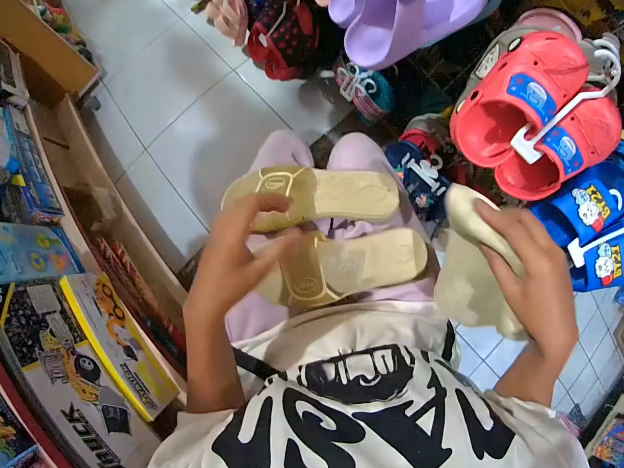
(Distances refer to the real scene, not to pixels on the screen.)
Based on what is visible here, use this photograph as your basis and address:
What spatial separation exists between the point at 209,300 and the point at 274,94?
0.875 metres

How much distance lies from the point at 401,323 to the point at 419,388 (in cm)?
16.1

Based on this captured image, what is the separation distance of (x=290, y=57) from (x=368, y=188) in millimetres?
475

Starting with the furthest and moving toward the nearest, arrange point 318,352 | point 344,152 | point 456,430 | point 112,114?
point 112,114
point 344,152
point 318,352
point 456,430

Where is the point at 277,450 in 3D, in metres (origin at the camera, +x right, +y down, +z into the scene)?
(-0.030, 0.154, 0.185)

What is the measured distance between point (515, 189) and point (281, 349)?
36.3 cm

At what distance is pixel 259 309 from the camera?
0.413 meters

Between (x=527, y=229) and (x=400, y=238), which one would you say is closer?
(x=527, y=229)

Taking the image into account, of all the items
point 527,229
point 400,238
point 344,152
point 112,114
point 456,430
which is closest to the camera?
point 456,430

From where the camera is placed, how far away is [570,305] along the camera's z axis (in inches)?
7.86

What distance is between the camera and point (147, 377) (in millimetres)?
392

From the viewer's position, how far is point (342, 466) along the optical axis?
0.170m

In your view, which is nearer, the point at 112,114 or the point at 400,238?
the point at 400,238

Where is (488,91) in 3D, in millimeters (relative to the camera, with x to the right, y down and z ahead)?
(174, -146, 255)

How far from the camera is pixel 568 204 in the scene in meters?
0.286

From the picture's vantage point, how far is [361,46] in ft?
1.205

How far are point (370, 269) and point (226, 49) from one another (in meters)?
0.985

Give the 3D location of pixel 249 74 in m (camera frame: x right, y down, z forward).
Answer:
(-0.228, -0.544, 0.968)

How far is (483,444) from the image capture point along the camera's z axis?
16.8 centimetres

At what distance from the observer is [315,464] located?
0.569ft

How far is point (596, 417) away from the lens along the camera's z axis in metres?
0.945

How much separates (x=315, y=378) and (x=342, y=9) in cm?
48.4

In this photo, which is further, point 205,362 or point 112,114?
point 112,114
